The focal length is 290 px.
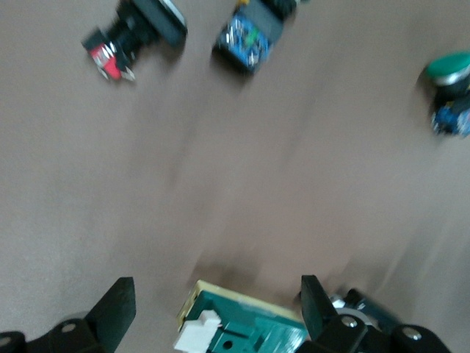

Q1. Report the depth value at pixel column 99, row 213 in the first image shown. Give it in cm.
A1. 22.0 cm

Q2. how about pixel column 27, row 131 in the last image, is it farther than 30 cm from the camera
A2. nope

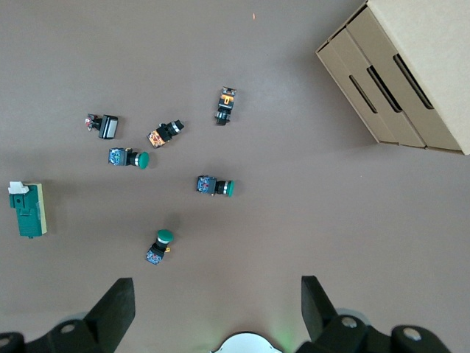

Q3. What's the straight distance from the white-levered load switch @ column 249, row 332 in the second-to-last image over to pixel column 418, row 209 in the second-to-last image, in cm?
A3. 23.8 cm

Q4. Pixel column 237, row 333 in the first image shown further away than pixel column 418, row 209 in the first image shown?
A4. nope

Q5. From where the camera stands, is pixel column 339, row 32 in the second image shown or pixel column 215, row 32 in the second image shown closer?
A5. pixel column 339, row 32 in the second image shown

